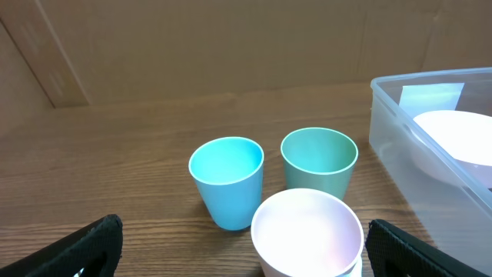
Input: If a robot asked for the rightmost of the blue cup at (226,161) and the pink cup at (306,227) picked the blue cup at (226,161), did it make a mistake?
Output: yes
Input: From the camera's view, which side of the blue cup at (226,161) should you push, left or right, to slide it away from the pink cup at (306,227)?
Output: right
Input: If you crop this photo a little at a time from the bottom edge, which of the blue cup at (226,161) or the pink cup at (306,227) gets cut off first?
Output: the pink cup
